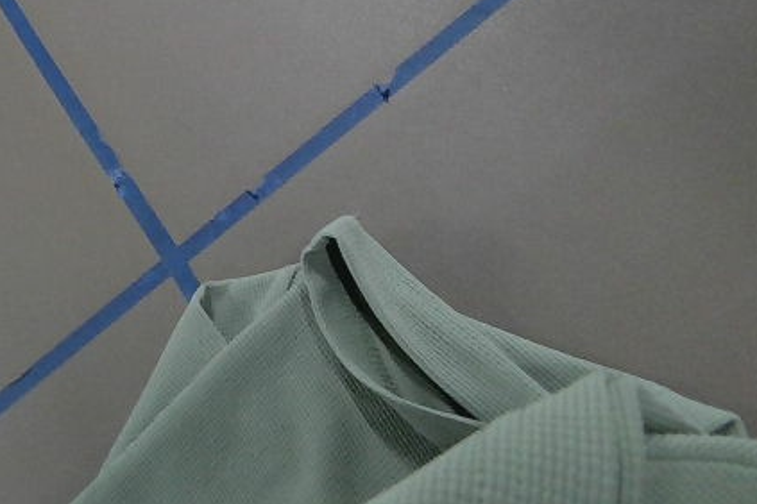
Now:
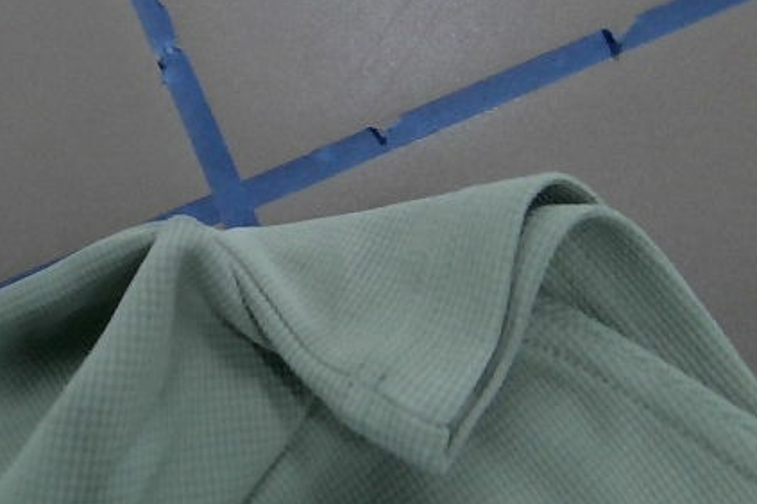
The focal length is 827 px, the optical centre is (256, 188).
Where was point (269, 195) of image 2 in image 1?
[195, 251]
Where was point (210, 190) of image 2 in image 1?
[160, 257]
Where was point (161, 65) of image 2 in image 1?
[116, 185]
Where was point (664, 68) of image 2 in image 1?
[420, 98]
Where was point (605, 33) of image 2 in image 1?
[377, 86]
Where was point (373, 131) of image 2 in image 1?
[248, 192]
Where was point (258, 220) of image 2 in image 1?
[191, 269]
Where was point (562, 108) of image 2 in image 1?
[361, 143]
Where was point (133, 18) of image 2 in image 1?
[93, 159]
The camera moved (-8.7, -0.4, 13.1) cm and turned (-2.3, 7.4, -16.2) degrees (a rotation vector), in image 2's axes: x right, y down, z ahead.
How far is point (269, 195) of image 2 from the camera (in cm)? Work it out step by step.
In image 1: (195, 251)
Lens distortion: small
Without the rotation = (195, 251) rotated by (2.3, -7.4, 16.2) degrees = (77, 184)
Disparity in x = 77 - 269 = -192 px
Pixels from centre = 77 - 256 = -179 px
Depth = (focal length * move right - pixels from centre * move ahead) / disparity = (827 * (-8.7) - (-179) * 13.1) / (-192) = (-7194.9 - (-2344.9)) / (-192) = -4850 / (-192) = 25.3 cm
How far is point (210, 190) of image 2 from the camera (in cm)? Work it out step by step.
In image 1: (160, 257)
Lens distortion: small
Without the rotation = (160, 257) rotated by (2.3, -7.4, 16.2) degrees = (40, 180)
Disparity in x = 40 - 210 = -170 px
Pixels from centre = 40 - 256 = -216 px
Depth = (focal length * move right - pixels from centre * move ahead) / disparity = (827 * (-8.7) - (-216) * 13.1) / (-170) = (-7194.9 - (-2829.6)) / (-170) = -4365.3 / (-170) = 25.7 cm
